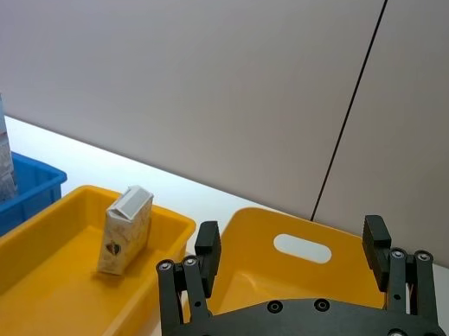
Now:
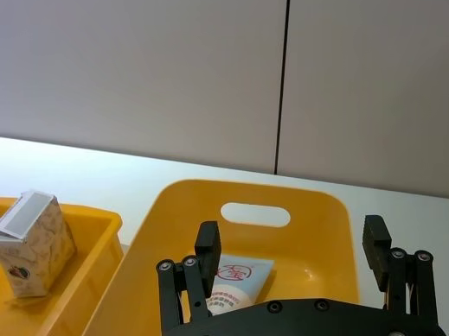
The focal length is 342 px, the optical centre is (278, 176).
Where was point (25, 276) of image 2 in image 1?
[115, 253]
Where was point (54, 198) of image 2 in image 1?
[152, 196]
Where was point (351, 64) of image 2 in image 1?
[396, 142]
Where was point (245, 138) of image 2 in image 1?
[294, 185]
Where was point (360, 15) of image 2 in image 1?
[411, 107]
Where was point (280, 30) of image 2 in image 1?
[346, 107]
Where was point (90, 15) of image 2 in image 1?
[202, 67]
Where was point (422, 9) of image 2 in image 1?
out of view
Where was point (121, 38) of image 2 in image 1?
[220, 88]
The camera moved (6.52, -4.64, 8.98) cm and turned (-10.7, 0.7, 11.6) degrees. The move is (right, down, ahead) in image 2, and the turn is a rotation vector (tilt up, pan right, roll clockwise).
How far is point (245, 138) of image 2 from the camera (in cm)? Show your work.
In image 1: (294, 185)
Lens distortion: small
With the camera's turn undone = (294, 185) rotated by (10.7, -0.7, -11.6) degrees = (285, 118)
Disparity in x = 285 - 245 = 40 px
Pixels from centre = 285 - 278 = 7 px
Depth = (focal length × move right - pixels from centre × move ahead) / disparity = (342 × 6.52 - 7 × 8.98) / 40 = (2229.84 - 62.86) / 40 = 2166.98 / 40 = 54.2 cm
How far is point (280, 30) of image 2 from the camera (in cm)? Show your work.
In image 1: (346, 107)
Lens distortion: small
With the camera's turn undone = (346, 107) rotated by (10.7, -0.7, -11.6) degrees = (323, 25)
Disparity in x = 323 - 280 = 43 px
Pixels from centre = 323 - 278 = 45 px
Depth = (focal length × move right - pixels from centre × move ahead) / disparity = (342 × 6.52 - 45 × 8.98) / 43 = (2229.84 - 404.1) / 43 = 1825.74 / 43 = 42.5 cm
